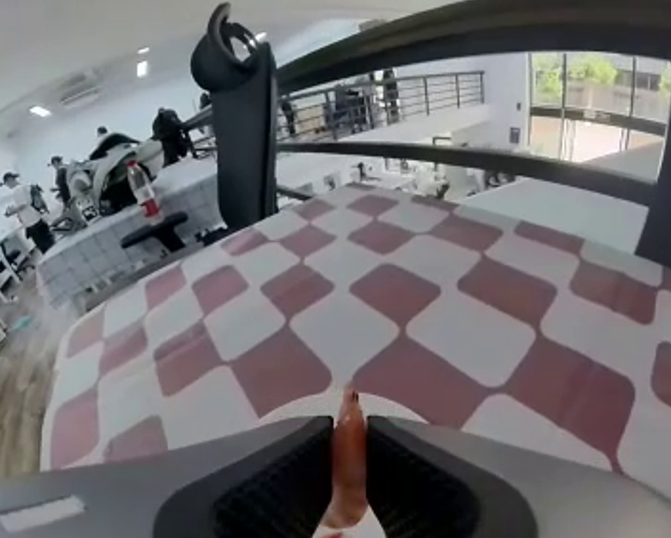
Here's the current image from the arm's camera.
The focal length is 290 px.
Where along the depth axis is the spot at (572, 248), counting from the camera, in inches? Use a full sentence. The spot at (572, 248) lies at roughly 10.2 in from the camera.
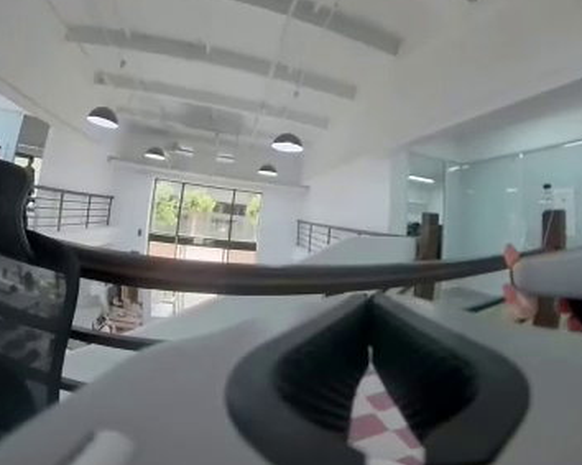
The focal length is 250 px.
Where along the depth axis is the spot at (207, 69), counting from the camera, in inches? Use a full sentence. The spot at (207, 69) lies at roughly 146.1 in from the camera.
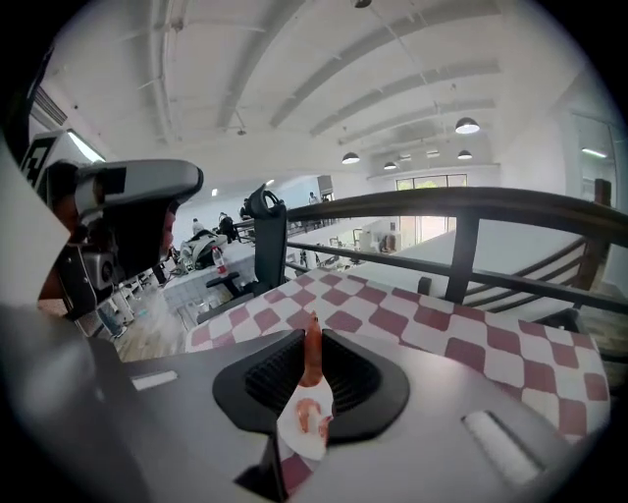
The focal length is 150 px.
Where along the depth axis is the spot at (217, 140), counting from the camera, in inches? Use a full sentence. The spot at (217, 140) lies at roughly 112.5 in from the camera.
